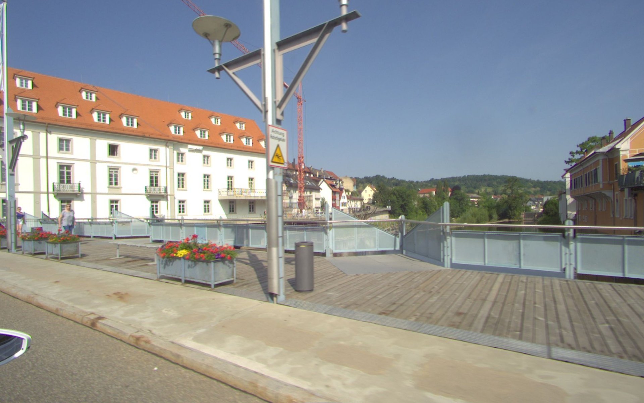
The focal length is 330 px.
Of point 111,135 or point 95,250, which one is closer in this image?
point 95,250

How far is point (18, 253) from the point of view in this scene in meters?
10.8

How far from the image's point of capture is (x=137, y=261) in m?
8.84

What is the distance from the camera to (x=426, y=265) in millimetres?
7795

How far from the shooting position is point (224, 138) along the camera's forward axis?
51.0m

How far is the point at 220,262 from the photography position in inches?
231

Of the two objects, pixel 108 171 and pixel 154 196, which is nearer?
pixel 108 171

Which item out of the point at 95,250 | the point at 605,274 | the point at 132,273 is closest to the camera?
the point at 605,274

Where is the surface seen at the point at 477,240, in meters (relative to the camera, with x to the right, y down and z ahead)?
(3.41, 0.70, 7.21)

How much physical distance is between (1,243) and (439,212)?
15.6 m

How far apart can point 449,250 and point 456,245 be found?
184mm

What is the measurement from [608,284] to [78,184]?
44.3 m

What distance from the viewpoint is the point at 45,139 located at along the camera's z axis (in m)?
34.3

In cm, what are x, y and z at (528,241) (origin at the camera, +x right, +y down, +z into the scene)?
(419, 67, 668)

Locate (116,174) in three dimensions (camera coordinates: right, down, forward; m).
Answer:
(-26.49, -4.08, 42.46)

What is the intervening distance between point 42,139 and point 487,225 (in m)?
43.1

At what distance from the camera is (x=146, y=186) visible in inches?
1630

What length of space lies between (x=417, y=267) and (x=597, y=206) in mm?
51368

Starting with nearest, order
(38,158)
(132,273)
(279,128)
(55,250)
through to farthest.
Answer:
1. (279,128)
2. (132,273)
3. (55,250)
4. (38,158)

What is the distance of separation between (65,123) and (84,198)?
7978 millimetres

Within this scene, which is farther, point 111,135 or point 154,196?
point 154,196

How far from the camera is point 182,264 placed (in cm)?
618

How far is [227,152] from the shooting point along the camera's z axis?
49957mm
